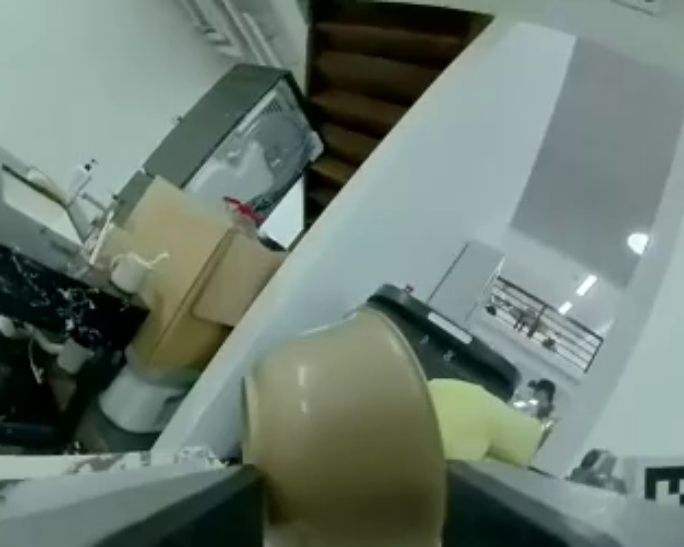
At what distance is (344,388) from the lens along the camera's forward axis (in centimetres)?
10.4

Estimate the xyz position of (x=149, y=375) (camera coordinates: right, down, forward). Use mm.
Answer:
(-742, 376, 1132)

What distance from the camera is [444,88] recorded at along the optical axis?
1134 mm

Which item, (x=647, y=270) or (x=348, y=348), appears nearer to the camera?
(x=348, y=348)

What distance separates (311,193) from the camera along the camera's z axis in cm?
285.8

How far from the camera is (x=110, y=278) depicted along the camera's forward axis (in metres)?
0.817

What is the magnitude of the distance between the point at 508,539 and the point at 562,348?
4.666 m

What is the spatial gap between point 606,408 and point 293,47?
316.9 centimetres

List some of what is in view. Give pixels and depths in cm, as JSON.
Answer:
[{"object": "bowl", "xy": [342, 447], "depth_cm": 9.7}]

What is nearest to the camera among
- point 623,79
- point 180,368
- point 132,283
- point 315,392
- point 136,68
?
point 315,392

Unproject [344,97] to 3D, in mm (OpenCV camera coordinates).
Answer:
(9, -1357, 2413)

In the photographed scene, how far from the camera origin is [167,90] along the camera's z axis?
285.0 centimetres

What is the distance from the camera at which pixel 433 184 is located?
53.41 inches

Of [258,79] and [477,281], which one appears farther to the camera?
[477,281]

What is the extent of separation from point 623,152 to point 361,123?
2487 millimetres

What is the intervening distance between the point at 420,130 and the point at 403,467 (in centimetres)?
116.0

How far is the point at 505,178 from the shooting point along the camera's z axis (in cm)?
235.2

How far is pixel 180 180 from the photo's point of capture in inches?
59.06
